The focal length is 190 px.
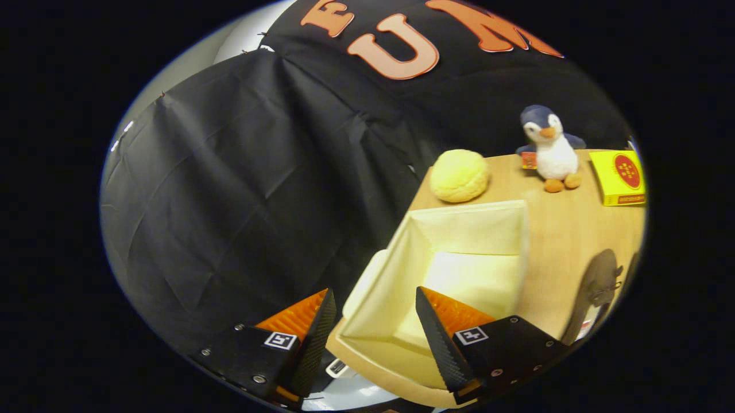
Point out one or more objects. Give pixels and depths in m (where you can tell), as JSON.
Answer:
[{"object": "round yellow plush", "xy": [459, 175], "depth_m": 0.403}, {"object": "yellow carton", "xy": [620, 175]}, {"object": "cream fabric storage box", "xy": [467, 229], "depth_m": 0.267}, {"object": "wooden table", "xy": [566, 229]}, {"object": "black cloth wall", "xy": [247, 189], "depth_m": 0.555}, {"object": "penguin plush", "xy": [550, 149]}]

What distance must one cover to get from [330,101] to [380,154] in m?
0.386

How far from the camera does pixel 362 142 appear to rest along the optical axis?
80.8 cm

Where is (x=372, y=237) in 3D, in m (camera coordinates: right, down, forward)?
(0.000, 0.135, 0.933)

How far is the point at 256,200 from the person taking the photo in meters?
0.575

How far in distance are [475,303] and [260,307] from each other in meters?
0.689

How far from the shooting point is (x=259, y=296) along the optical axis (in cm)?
53.4

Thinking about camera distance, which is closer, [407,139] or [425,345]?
[425,345]

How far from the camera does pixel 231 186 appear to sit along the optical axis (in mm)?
518

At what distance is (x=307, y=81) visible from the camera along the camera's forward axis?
64.0 centimetres

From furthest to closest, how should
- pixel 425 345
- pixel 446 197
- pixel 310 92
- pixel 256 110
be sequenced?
1. pixel 310 92
2. pixel 256 110
3. pixel 446 197
4. pixel 425 345

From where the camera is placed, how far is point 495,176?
0.455m

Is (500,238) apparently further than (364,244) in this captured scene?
No

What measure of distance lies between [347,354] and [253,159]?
76.0 cm

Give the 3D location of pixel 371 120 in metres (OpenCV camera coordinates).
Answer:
(-0.008, -0.500, 0.779)

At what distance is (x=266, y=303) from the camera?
54.3cm

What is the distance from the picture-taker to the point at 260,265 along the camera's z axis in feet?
1.829

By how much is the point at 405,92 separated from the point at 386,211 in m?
0.645
